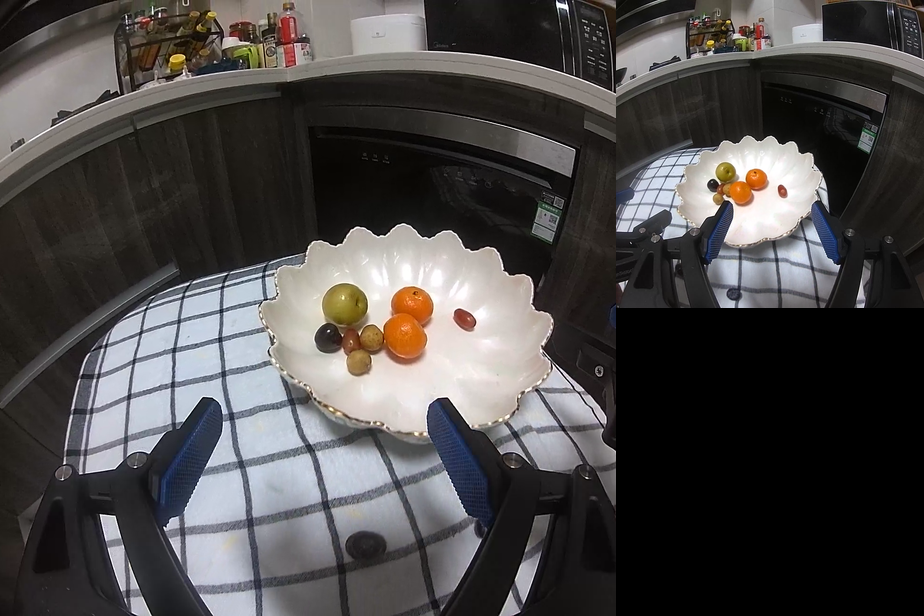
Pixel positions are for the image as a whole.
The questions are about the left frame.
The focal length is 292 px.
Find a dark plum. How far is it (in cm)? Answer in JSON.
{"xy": [328, 337], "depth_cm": 28.7}
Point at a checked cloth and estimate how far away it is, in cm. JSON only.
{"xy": [177, 360], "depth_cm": 31.1}
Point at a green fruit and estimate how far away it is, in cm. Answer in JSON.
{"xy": [344, 303], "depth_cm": 29.7}
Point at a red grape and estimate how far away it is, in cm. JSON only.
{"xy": [465, 318], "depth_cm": 30.0}
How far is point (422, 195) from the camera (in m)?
0.52
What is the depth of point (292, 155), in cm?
66.9
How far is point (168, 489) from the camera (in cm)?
6.2
